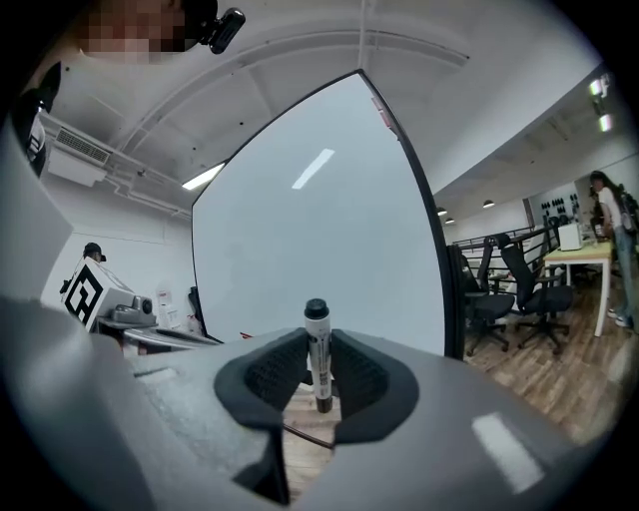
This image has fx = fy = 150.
A string stretched from the marker @ [316, 328] to the spot at pixel [299, 201] would measure 35.2 centimetres.
In camera coordinates, the marker @ [316, 328] has a depth of 10.0 centimetres.
In this photo, of the spot at pixel [299, 201] and the spot at pixel [237, 270], the more distant one is the spot at pixel [237, 270].
Of the spot at pixel [227, 153] and the spot at pixel [443, 334], the more remote from the camera is the spot at pixel [227, 153].
A string stretched from the spot at pixel [446, 165] to the spot at pixel [443, 334] would measure 333.3 centimetres.
